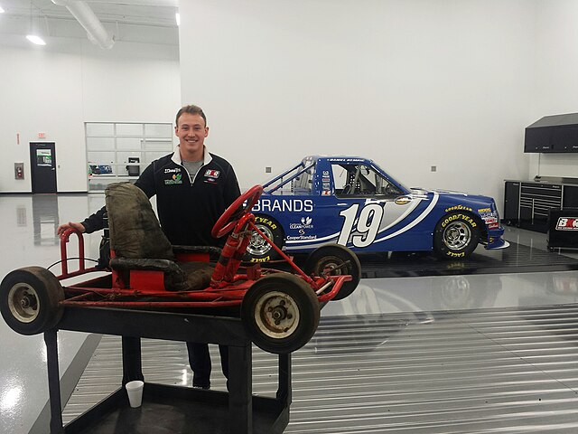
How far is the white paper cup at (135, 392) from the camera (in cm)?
234.6
